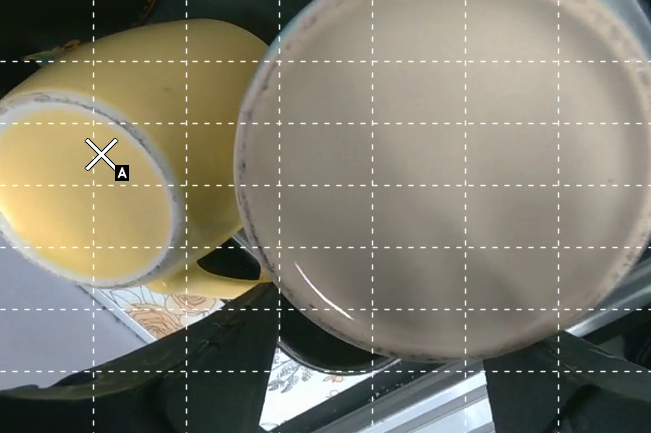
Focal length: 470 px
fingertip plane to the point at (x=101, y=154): 9 millimetres.
